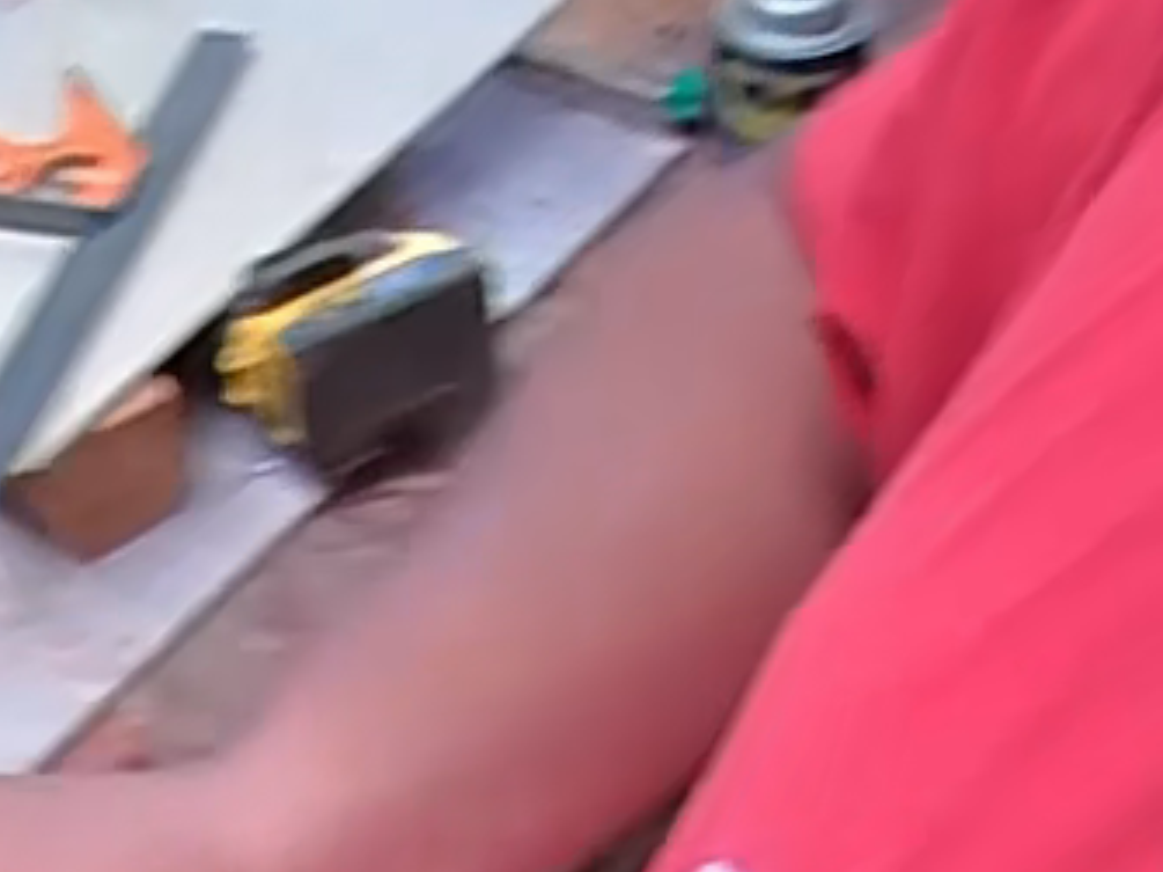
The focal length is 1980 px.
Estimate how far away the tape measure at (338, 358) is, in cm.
83.2
